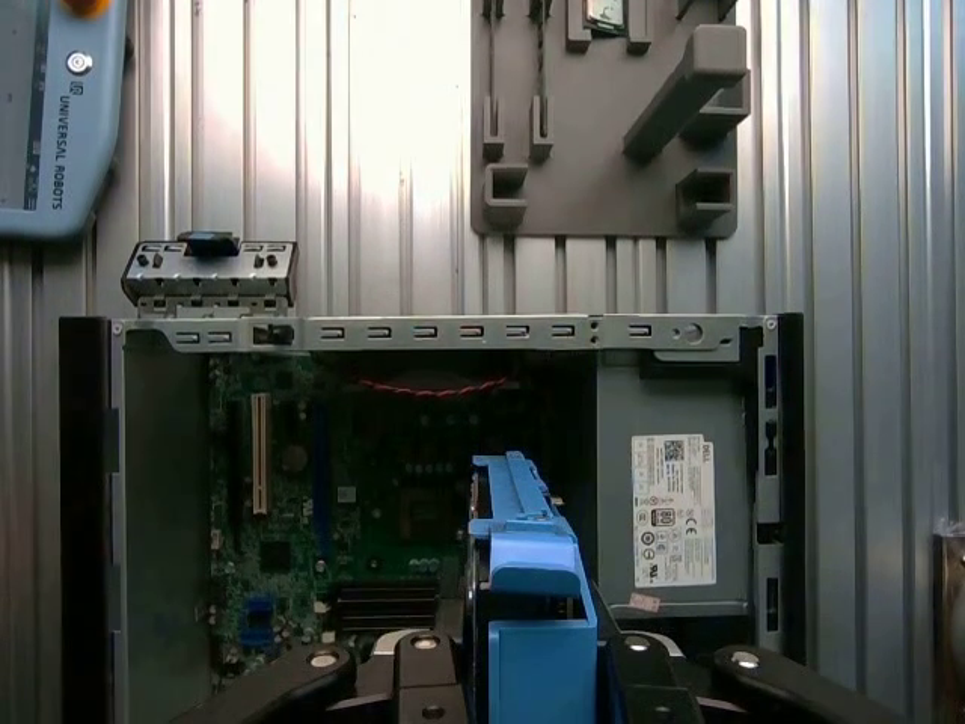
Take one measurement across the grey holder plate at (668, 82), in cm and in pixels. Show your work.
Physical size ~ 19.9 cm
Opposite edges: (472, 119), (742, 119)
Apparent size = 742 - 472 = 270 px
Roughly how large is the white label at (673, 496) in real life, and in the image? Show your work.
Physical size ~ 7.7 cm
Opposite edges: (672, 437), (675, 586)
Apparent size = sqrt((675 - 672)**2 + (586 - 437)**2) = 149 px
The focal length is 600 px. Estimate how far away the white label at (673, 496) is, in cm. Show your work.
Distance from the camera = focal length * physical size / apparent size = 600 * 7.7 / 149 = 31.0 cm
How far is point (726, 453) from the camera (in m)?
0.306
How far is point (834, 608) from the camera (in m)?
0.471
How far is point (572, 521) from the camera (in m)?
0.372
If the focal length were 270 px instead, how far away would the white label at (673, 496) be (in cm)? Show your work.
Distance from the camera = focal length * physical size / apparent size = 270 * 7.7 / 149 = 14.0 cm
